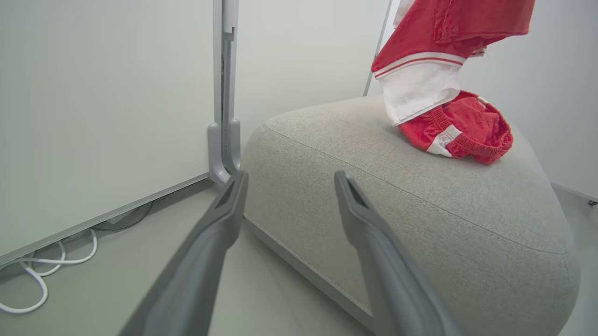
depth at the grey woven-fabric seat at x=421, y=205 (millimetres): 295
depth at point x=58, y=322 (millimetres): 384
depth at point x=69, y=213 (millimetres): 466
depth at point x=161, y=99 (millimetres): 534
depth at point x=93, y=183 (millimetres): 484
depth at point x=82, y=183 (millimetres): 466
